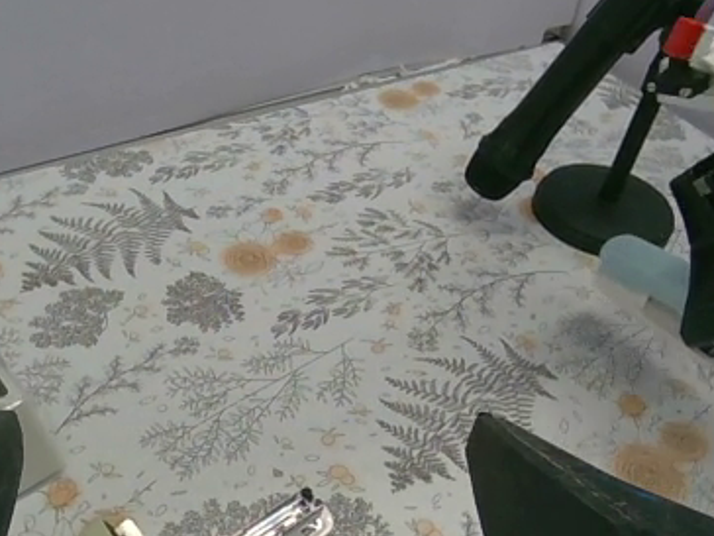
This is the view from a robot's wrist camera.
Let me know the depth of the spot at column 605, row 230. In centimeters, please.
Maybe 65.6 centimeters.
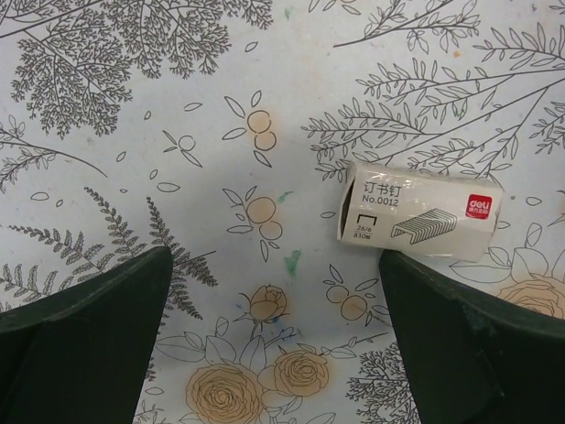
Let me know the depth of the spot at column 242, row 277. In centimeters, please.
Maybe 16.2 centimeters.
